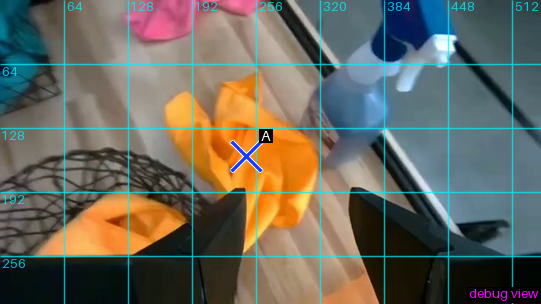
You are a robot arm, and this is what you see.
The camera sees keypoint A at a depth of 15.9 inches.
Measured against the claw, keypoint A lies left.
